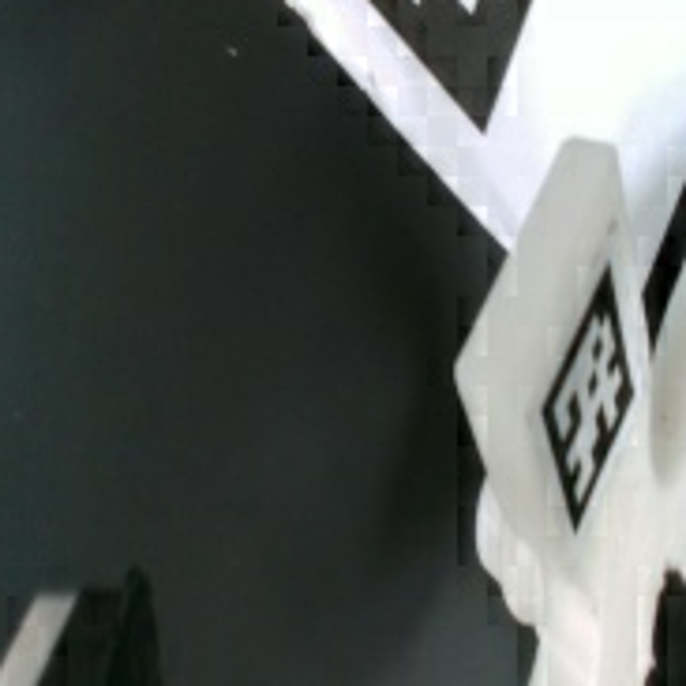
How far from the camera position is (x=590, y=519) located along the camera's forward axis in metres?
0.109

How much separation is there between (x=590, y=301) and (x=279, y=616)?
0.104m

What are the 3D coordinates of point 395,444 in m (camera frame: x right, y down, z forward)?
(0.015, 0.016, 0.163)

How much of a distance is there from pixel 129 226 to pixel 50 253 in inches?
0.77

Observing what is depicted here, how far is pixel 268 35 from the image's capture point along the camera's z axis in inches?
5.80

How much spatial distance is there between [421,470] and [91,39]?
10.5 centimetres

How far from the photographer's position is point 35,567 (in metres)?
0.164

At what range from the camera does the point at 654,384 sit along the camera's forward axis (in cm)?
13.9

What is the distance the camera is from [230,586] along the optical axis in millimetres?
167

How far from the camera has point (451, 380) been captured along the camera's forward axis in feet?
0.530

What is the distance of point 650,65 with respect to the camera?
0.151 meters

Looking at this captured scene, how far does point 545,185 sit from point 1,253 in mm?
130

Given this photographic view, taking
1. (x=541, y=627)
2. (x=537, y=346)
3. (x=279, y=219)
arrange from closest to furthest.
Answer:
(x=537, y=346) < (x=541, y=627) < (x=279, y=219)

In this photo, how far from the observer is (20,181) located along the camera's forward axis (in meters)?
0.150

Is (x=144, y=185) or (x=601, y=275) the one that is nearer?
(x=601, y=275)

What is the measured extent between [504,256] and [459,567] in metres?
0.052

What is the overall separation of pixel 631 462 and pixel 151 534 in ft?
0.394

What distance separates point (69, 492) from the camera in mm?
161

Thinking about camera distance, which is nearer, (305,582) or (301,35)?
(301,35)

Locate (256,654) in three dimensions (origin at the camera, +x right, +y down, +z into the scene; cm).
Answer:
(-2.4, 4.9, 17.0)

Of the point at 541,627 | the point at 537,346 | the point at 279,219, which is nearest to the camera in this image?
the point at 537,346

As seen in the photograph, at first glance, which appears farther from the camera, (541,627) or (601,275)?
(541,627)

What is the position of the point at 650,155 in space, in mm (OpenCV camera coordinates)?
(82, -28, 155)
